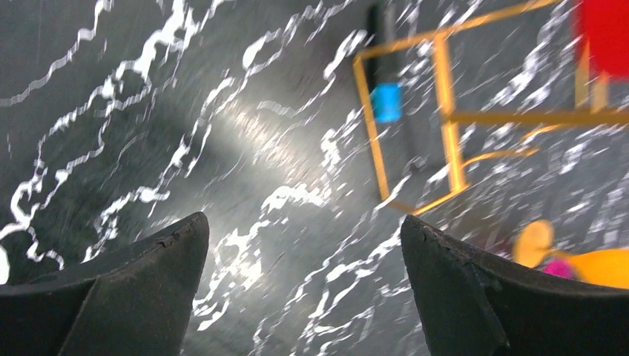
pixel [219, 251] z distance from camera (cm):
28.1
pixel [493, 99] z-depth (cm):
37.7
distant one of pixel [538, 182], pixel [330, 214]:
pixel [538, 182]
straight-line distance pixel [538, 182] to pixel [493, 99] (cm):
15.8
farther from viewpoint pixel [471, 228] vs pixel [285, 165]:
pixel [471, 228]
pixel [417, 65] range from camera (cm):
32.5
pixel [471, 228] to pixel [330, 214] straight line (cm):
20.7
